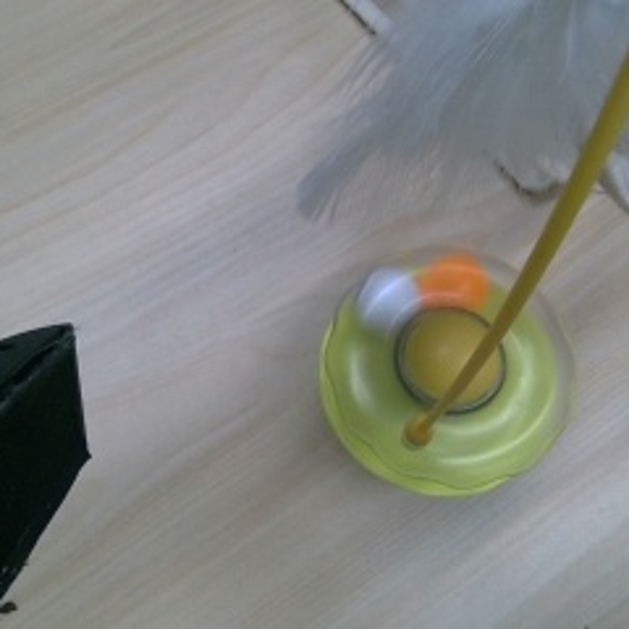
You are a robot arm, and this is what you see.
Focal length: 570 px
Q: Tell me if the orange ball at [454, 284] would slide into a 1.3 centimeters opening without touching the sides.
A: no
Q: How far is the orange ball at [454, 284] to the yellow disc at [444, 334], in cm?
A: 2.0 centimeters
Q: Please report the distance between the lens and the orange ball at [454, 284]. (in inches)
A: 8.0 inches
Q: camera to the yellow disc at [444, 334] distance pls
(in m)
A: 0.196 meters
